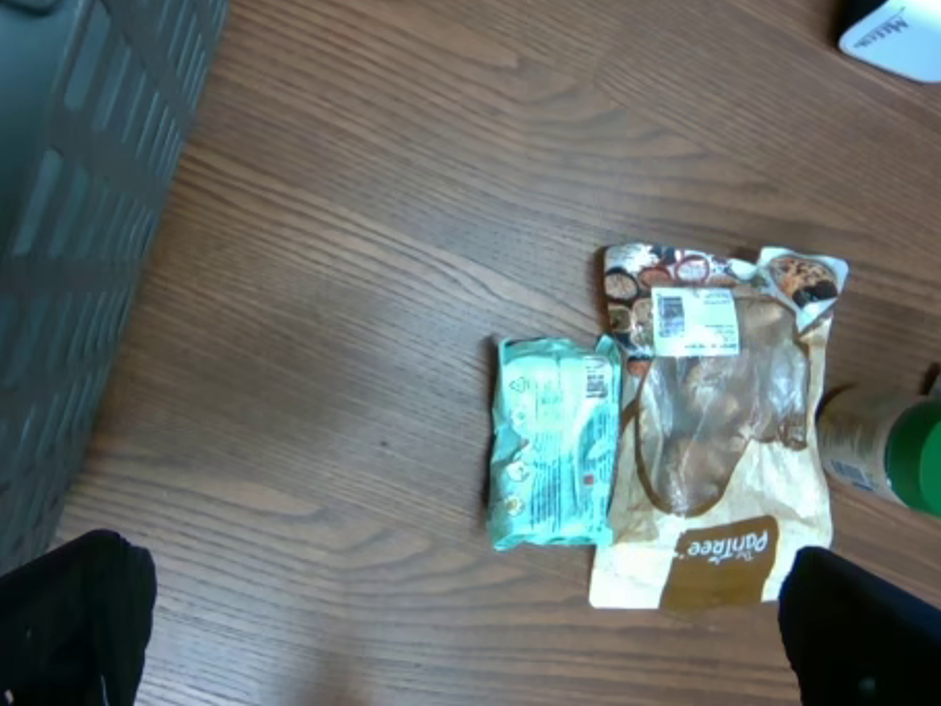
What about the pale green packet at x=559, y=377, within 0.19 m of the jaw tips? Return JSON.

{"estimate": false}

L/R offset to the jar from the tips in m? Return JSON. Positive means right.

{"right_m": 0.251}

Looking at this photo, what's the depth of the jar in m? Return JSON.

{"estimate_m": 0.362}

